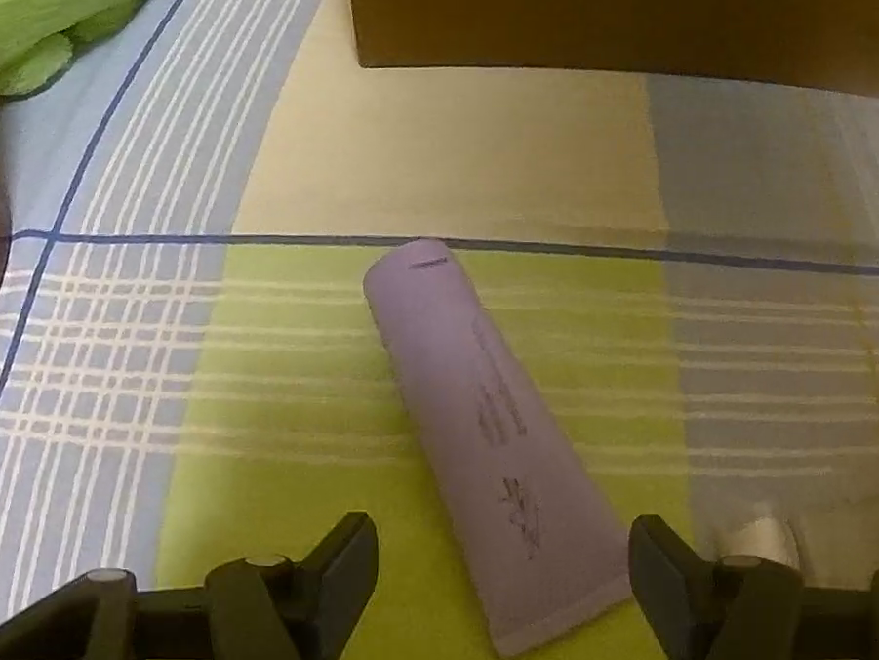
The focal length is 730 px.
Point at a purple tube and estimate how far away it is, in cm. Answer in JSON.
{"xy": [541, 541], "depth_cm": 18.0}
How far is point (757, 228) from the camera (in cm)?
24.9
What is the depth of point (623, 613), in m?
0.182
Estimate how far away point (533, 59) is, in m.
0.277
